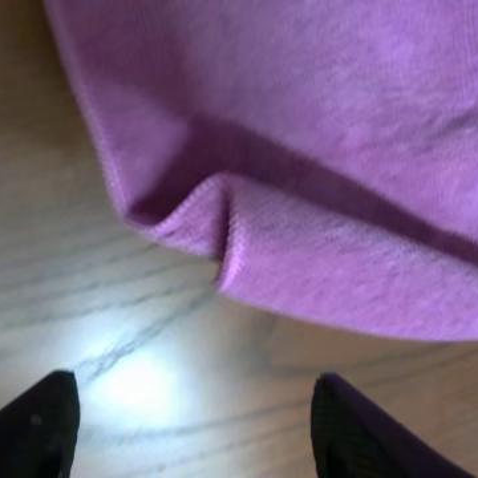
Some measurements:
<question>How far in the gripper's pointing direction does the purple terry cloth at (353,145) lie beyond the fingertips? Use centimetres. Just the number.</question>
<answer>11</answer>
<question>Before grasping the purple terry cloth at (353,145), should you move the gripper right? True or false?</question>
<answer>True</answer>
